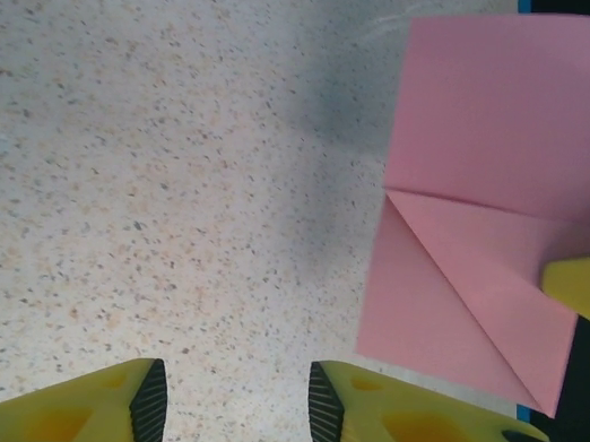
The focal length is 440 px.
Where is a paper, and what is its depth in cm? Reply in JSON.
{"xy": [488, 174], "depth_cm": 21.7}
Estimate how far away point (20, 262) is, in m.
0.188
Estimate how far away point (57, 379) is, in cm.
19.6
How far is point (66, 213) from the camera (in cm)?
20.1
